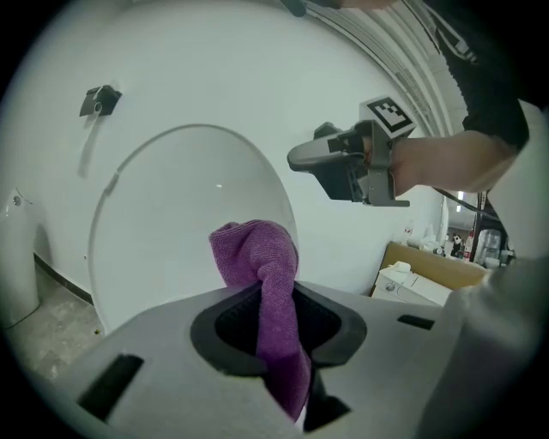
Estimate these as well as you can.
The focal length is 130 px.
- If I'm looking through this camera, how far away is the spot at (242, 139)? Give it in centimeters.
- Approximately 19.8 centimeters.
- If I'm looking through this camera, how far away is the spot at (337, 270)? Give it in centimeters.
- Approximately 67.1 centimeters.
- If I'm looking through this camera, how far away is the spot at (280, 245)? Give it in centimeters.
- Approximately 10.5 centimeters.
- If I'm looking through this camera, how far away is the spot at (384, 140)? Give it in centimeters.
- Approximately 11.7 centimeters.
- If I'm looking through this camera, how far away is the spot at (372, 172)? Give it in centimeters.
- Approximately 14.0 centimeters.
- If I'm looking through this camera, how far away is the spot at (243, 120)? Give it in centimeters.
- Approximately 42.3 centimeters.
